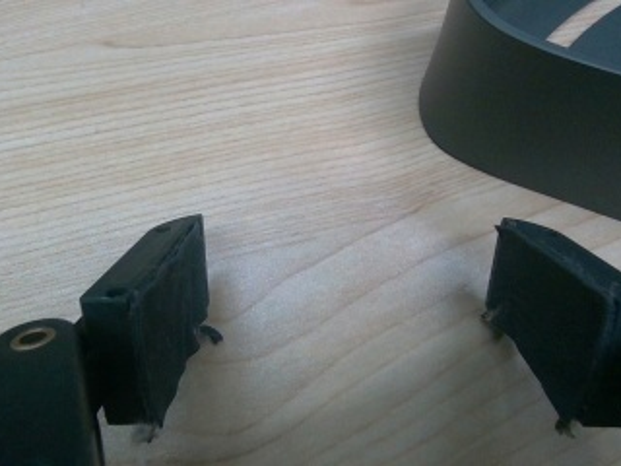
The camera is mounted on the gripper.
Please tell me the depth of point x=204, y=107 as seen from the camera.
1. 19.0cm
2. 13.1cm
2
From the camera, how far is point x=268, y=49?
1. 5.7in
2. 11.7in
1
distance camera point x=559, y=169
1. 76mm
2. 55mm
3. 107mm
3
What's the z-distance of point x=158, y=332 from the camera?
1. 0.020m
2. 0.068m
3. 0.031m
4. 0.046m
2
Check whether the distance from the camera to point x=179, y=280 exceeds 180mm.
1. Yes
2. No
2
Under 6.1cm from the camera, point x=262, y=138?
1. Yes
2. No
2
